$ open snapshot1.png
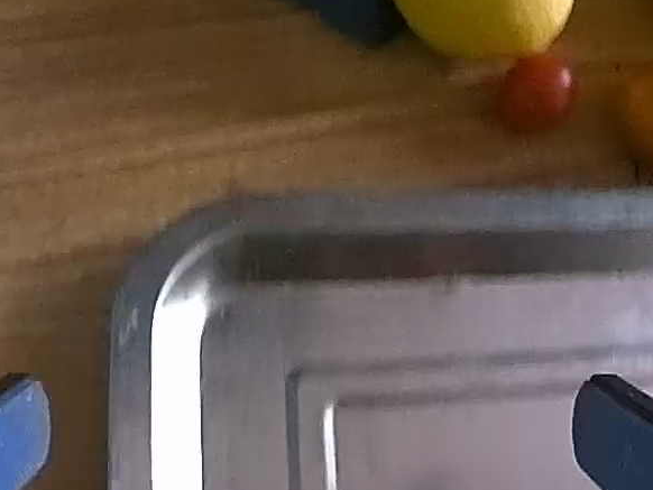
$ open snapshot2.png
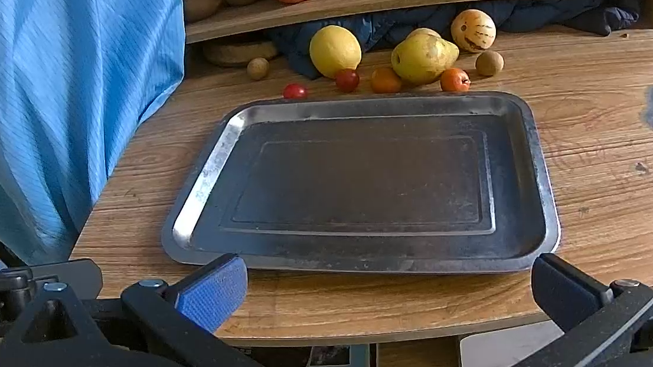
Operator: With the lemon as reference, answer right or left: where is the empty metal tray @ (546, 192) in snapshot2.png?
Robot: right
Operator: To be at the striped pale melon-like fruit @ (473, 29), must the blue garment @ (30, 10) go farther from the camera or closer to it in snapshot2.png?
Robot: farther
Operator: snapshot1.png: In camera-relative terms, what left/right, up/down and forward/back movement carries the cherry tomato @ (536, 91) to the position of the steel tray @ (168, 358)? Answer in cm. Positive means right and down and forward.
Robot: -10.2, 7.0, -3.9
